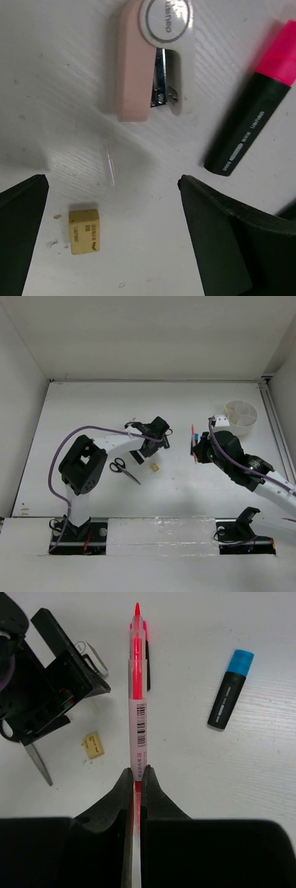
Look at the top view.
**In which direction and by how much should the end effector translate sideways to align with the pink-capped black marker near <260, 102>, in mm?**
right: 94 mm

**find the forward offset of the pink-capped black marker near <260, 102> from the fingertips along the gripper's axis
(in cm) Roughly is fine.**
4 cm

